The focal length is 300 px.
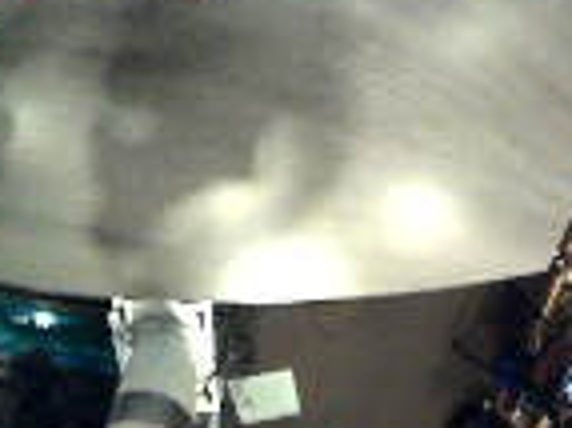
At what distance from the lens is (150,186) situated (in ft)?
0.910

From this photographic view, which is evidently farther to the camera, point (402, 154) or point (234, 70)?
point (402, 154)

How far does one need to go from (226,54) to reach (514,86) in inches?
12.76

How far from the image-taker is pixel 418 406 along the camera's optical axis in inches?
56.66

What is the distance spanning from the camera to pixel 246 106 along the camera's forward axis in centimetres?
26.9

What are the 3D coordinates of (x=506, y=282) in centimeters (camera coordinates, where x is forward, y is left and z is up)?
(130.9, -117.4, -38.1)

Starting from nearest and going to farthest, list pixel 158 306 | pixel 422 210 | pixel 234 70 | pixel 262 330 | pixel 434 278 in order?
pixel 234 70, pixel 422 210, pixel 434 278, pixel 158 306, pixel 262 330

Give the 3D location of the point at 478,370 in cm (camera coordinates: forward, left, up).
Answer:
(144.1, -110.8, -99.5)

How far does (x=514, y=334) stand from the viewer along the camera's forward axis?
1.421 meters

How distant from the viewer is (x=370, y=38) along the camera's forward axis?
0.852 feet

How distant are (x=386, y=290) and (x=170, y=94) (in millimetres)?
294

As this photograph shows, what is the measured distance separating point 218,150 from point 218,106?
0.037m

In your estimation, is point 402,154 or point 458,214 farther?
point 458,214

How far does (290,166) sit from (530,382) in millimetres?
1454

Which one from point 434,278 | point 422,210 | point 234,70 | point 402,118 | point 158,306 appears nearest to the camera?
point 234,70

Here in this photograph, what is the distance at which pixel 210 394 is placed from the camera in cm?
40.5

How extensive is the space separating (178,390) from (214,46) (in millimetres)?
323

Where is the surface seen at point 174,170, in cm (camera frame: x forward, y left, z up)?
(27.7, 10.0, 3.8)

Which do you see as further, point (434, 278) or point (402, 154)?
point (434, 278)

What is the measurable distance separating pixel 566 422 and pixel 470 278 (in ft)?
4.731

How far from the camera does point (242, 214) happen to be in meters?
0.291

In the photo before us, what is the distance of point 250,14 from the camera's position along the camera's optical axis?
9.81 inches

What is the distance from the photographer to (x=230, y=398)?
49.42 inches
